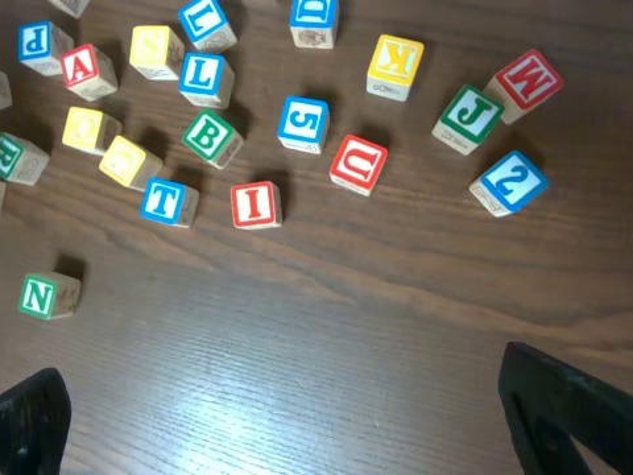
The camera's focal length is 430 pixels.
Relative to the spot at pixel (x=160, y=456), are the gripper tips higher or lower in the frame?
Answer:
higher
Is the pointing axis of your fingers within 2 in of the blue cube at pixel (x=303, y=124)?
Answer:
yep
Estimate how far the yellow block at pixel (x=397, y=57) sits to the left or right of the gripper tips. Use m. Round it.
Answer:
right 0.08 m
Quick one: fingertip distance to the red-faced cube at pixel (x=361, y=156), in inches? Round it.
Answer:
9 in
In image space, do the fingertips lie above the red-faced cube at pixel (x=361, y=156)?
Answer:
nope
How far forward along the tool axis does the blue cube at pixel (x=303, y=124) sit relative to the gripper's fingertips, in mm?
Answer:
226 mm
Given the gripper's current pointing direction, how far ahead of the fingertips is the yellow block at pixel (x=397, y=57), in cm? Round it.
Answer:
23 cm
